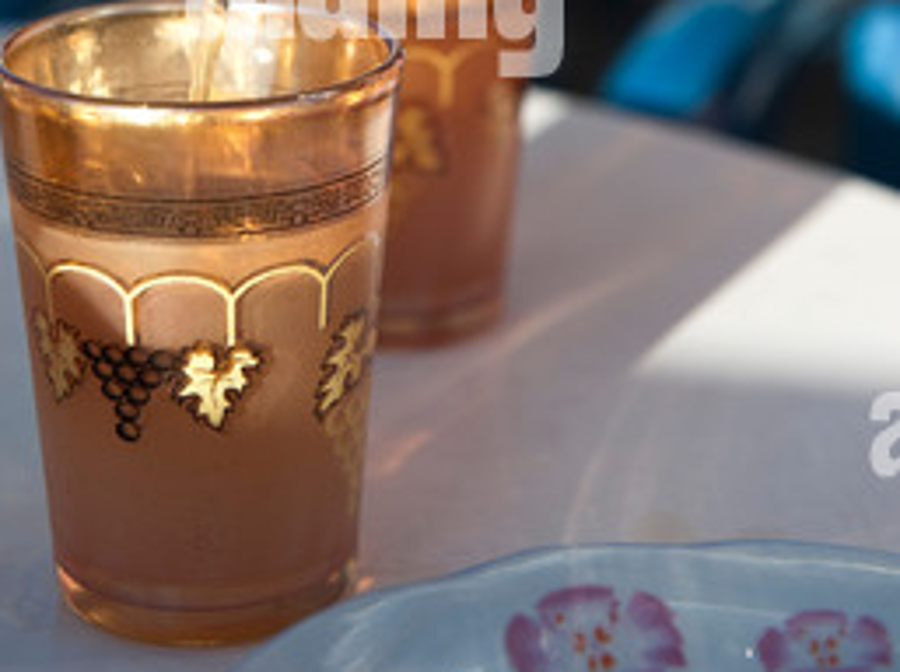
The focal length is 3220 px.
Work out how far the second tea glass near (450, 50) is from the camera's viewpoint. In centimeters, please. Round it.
Looks like 59 cm.
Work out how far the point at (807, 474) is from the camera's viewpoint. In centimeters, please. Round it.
Looks like 56 cm.
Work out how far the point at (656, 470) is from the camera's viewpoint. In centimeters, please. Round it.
Looks like 56 cm.
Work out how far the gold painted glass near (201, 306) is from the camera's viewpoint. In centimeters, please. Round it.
Looks like 48 cm.
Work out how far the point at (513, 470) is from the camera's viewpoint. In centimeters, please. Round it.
Looks like 56 cm.
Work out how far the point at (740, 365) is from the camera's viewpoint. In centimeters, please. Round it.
Looks like 60 cm.
